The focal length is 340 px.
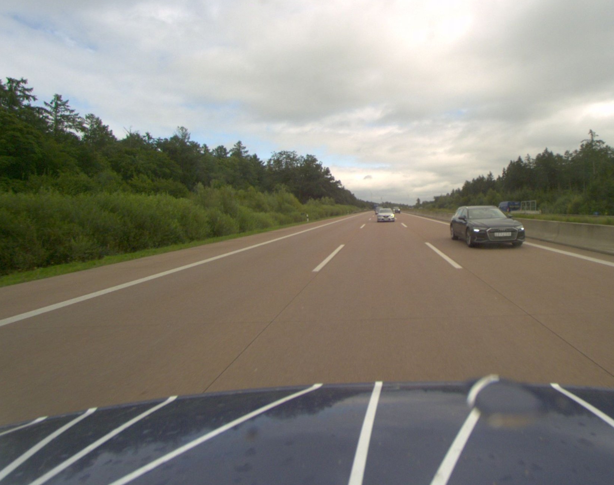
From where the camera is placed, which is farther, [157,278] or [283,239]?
[283,239]

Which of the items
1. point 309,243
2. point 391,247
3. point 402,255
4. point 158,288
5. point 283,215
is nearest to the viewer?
point 158,288

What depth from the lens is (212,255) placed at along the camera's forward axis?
46.4 ft

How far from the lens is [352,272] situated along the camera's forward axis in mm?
8977

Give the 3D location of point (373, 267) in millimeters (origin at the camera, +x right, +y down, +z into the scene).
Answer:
(1911, 684, 9275)

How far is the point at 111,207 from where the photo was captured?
19289 millimetres

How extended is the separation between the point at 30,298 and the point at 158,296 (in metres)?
2.79

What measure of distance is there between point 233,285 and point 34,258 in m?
10.3

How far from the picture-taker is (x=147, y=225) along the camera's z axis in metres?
20.5

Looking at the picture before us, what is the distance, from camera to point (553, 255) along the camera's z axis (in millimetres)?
9224

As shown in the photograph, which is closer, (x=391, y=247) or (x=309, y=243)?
(x=391, y=247)

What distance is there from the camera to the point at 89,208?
57.4 feet

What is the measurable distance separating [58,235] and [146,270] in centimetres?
651

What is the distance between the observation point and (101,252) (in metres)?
17.3

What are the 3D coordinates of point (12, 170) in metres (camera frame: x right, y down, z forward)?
(-49.19, -13.11, 71.03)

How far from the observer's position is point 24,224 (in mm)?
14661

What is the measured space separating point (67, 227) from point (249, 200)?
126 feet

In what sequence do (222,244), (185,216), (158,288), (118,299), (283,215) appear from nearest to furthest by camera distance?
(118,299) < (158,288) < (222,244) < (185,216) < (283,215)

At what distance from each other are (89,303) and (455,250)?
10088 millimetres

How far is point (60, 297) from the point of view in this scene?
8520 millimetres

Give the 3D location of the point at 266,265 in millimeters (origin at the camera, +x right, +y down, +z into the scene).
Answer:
(-1028, 655, 10812)

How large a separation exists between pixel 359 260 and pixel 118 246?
1278 centimetres

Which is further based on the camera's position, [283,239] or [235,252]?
[283,239]
